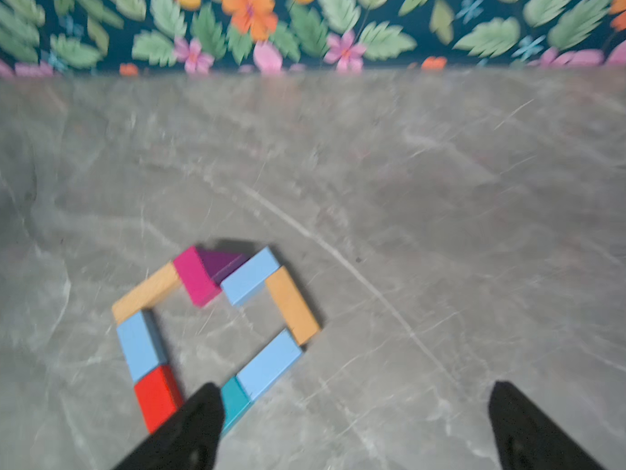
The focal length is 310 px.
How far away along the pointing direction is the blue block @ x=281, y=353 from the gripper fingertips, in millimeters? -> 152
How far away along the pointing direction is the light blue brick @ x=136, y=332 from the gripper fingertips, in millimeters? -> 177
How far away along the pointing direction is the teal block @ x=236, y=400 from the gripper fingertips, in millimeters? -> 125
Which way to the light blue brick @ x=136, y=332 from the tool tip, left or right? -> left
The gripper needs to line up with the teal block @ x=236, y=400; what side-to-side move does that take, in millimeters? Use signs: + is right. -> -99
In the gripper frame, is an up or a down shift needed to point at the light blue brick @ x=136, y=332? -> down
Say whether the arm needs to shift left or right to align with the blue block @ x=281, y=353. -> left
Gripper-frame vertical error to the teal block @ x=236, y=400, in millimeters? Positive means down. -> 173
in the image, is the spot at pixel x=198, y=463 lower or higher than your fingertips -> lower
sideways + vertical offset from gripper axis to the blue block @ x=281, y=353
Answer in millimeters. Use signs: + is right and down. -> (-58, 145)
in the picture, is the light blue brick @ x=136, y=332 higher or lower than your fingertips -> higher
